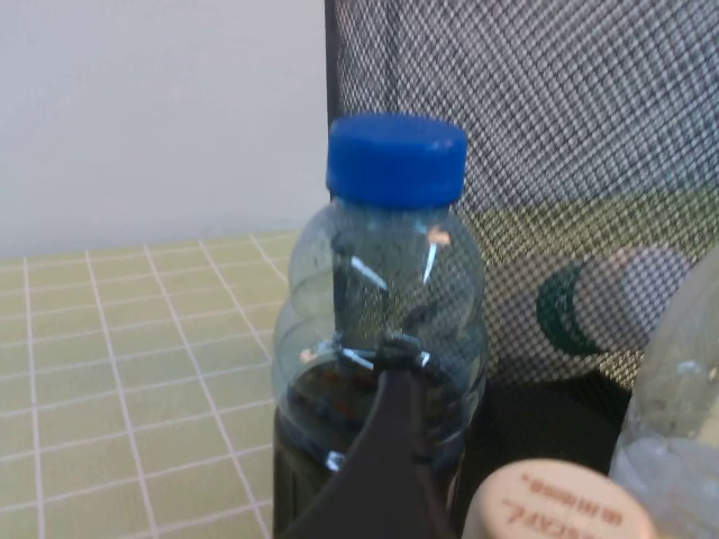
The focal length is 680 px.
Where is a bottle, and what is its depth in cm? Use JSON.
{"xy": [385, 275], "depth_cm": 19.6}
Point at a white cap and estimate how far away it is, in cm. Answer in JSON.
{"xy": [540, 499], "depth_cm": 11.9}
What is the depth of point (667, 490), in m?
0.187
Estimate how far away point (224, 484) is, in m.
0.348
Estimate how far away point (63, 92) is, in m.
0.540
